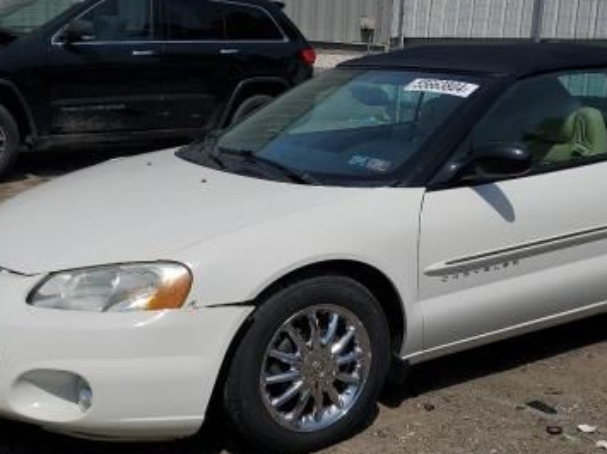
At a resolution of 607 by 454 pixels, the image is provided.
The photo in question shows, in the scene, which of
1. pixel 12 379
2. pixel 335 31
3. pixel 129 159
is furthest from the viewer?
pixel 335 31

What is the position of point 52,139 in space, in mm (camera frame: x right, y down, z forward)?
(-2291, -800, 8782)

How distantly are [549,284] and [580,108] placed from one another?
912 mm

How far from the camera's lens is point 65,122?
28.9 feet

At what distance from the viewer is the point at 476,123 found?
13.5ft

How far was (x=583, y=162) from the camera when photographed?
4378mm

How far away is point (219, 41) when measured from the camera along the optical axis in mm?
9595

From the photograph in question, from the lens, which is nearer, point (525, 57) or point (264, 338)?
point (264, 338)

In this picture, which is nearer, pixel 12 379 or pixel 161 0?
pixel 12 379

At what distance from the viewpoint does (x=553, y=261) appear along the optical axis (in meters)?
4.24

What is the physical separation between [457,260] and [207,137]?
1691mm

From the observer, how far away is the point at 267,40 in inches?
391

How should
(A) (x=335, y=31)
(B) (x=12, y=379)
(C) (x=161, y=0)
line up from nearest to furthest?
1. (B) (x=12, y=379)
2. (C) (x=161, y=0)
3. (A) (x=335, y=31)

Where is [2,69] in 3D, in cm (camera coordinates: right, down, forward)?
(-260, -137, 838)

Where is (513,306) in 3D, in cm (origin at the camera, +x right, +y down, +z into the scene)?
(93, 35, 415)

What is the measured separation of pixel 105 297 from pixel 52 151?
601 centimetres

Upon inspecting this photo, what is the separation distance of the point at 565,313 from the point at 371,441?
1.21 metres

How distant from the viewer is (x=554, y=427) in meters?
3.92

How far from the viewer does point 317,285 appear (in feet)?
11.7

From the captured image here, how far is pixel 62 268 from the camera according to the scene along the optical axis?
3.40m

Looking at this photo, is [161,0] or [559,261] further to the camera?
[161,0]

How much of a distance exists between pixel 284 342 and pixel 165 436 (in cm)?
55

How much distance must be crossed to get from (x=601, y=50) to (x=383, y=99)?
1214 millimetres
